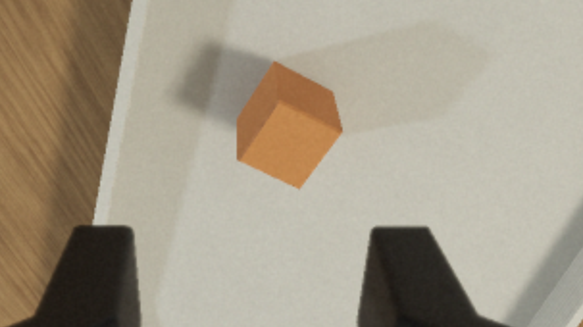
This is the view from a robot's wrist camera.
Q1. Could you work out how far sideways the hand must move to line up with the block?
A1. Right: 0.5 in

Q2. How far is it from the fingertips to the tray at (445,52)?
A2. 5.1 in

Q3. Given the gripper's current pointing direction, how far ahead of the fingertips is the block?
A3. 3.4 in

